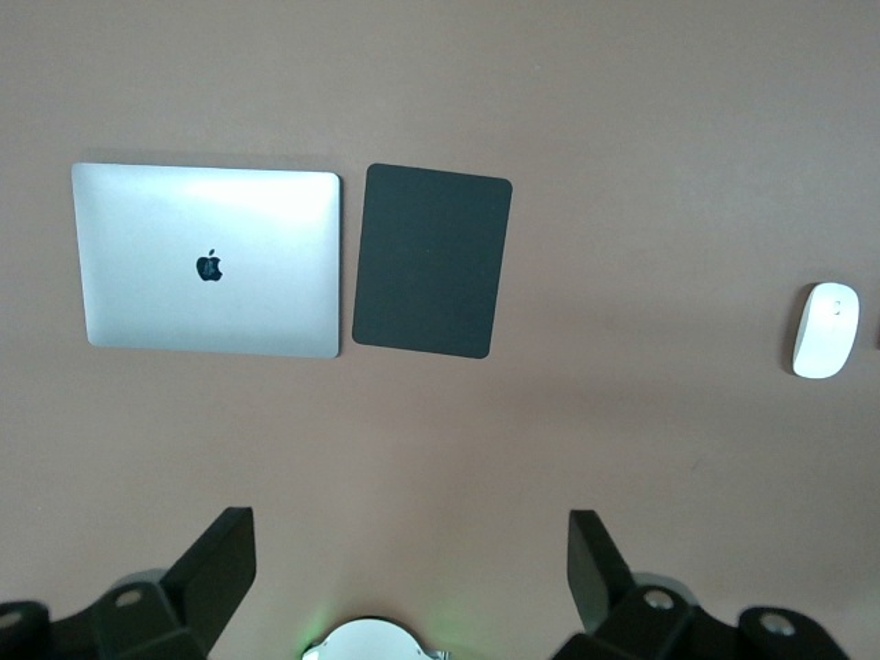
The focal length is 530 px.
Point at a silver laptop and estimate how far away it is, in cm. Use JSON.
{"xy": [202, 257], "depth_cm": 60.7}
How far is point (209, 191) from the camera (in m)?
0.59
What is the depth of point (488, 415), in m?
0.65
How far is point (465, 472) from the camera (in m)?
0.67
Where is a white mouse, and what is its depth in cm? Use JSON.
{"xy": [829, 322], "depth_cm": 59.5}
